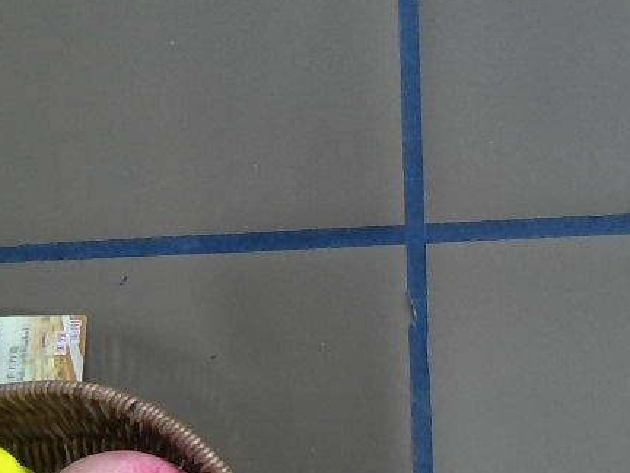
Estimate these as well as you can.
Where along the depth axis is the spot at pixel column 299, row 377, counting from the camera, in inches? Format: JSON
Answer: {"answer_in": 13.9}
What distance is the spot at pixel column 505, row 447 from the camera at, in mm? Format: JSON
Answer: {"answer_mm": 329}
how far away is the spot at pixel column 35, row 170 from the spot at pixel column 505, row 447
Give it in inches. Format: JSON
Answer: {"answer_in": 11.6}
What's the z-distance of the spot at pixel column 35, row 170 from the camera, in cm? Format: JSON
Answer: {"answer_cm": 39.1}
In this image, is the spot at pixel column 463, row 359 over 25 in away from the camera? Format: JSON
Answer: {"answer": false}
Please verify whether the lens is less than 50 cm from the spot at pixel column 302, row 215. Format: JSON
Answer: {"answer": true}
